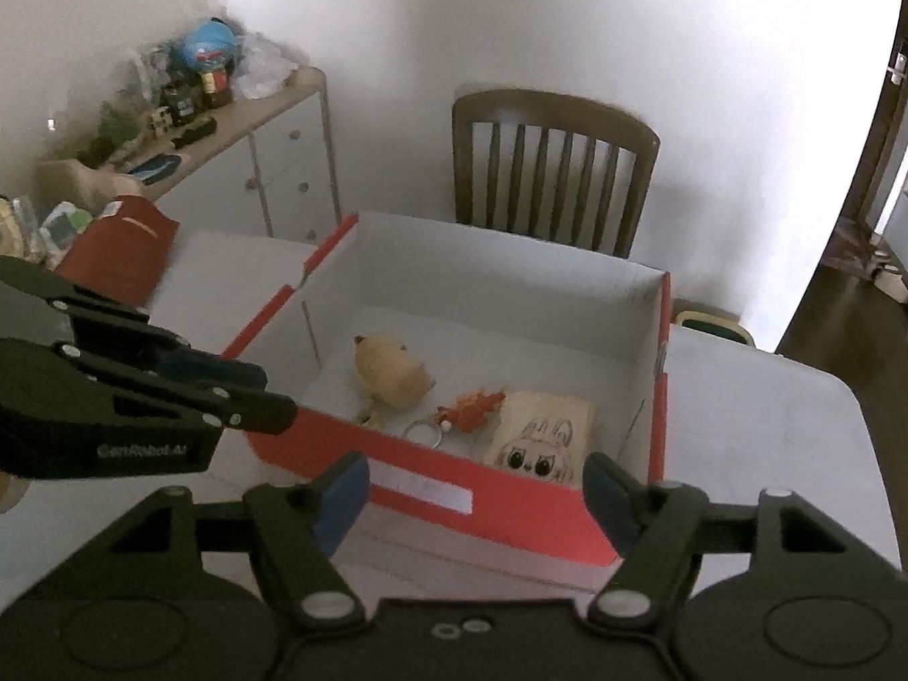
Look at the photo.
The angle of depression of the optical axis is 44 deg.
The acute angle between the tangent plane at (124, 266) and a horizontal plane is 36 deg.
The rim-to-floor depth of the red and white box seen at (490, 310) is 4.0 in.
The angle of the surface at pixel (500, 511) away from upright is 3 deg.
